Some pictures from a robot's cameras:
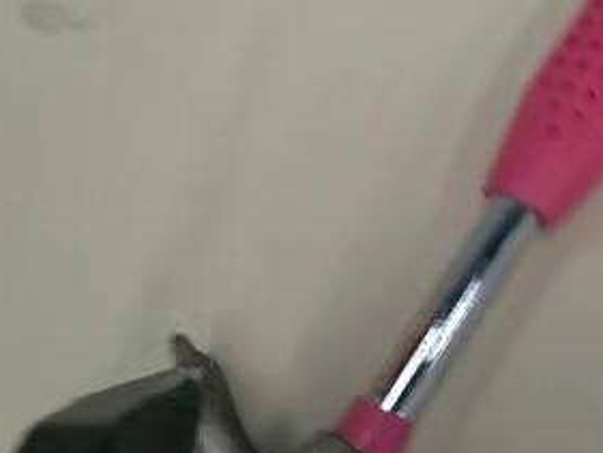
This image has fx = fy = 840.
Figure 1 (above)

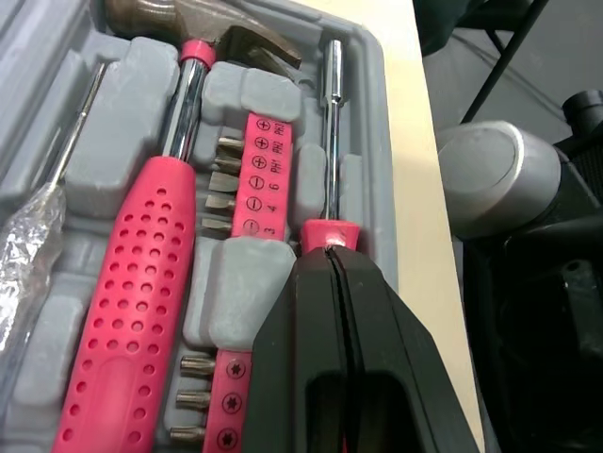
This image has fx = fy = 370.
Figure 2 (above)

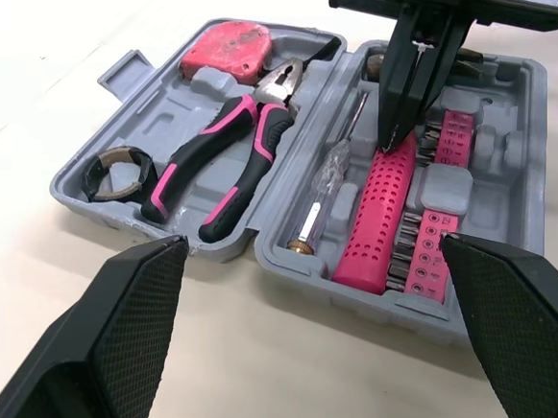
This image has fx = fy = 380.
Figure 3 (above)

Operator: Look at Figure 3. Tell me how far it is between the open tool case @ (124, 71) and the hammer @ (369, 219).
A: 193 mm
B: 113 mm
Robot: A
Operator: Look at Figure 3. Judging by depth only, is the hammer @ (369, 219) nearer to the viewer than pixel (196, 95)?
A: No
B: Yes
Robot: B
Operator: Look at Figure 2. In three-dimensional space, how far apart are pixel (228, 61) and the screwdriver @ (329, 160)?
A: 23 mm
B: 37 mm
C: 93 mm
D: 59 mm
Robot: D
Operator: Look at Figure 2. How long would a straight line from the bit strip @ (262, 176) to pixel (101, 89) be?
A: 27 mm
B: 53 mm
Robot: B
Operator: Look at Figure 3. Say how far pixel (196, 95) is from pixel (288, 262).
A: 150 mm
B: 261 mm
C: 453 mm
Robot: A
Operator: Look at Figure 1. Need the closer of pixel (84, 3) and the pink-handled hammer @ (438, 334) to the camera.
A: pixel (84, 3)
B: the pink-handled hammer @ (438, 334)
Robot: B
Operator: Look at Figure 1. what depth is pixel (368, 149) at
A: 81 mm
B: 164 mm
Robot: B
